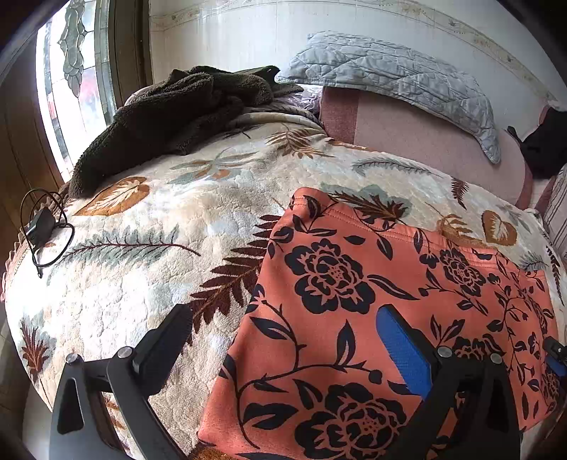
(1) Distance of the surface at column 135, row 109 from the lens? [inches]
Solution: I'd say 11.3 in.
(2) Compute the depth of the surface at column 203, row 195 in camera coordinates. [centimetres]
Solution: Around 24.1 cm.
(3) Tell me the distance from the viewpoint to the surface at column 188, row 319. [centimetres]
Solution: Its depth is about 10.2 cm.
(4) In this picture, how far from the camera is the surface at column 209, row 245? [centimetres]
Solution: 21.2 cm, roughly.
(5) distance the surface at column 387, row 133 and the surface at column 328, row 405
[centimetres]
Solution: Looks like 57.8 cm.
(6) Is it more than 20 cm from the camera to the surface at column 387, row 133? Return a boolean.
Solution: true
